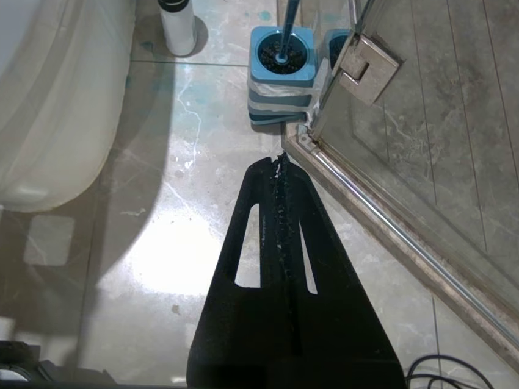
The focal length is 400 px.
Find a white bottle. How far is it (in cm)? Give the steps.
Location: (176, 10)
Endpoints: (160, 14), (192, 10)
Span in pixels = √((192 - 160)² + (14 - 10)²) = 32 px
Actual span ≈ 5.5 cm
Depth = focal length · actual span / span in pixels = 400 · 5.5 / 32 = 68.8 cm
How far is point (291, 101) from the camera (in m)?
0.604
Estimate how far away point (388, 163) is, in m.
0.544
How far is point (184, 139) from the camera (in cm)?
72.6
